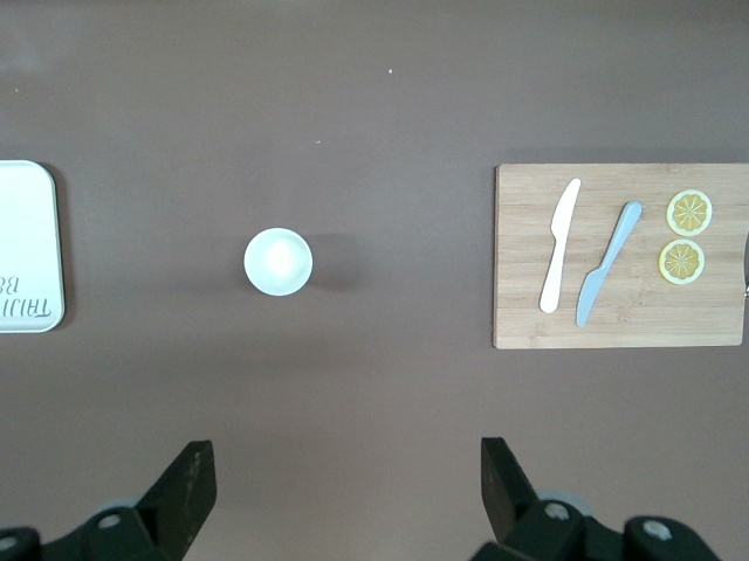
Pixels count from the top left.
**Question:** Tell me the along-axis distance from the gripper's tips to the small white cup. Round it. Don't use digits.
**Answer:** fourteen inches

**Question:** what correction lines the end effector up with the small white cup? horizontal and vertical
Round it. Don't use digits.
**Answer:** left: four inches, then up: two inches

